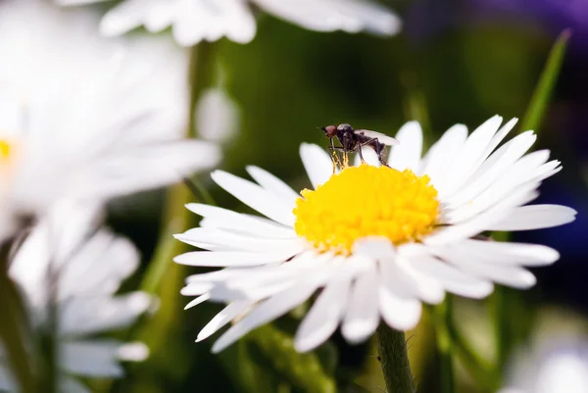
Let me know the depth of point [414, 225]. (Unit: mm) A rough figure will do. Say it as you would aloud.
seventy-one millimetres
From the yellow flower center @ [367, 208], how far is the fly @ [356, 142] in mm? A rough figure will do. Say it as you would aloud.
thirteen millimetres
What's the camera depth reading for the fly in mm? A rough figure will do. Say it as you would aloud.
eighty-four millimetres
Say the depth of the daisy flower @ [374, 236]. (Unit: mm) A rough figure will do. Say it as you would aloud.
seventy millimetres
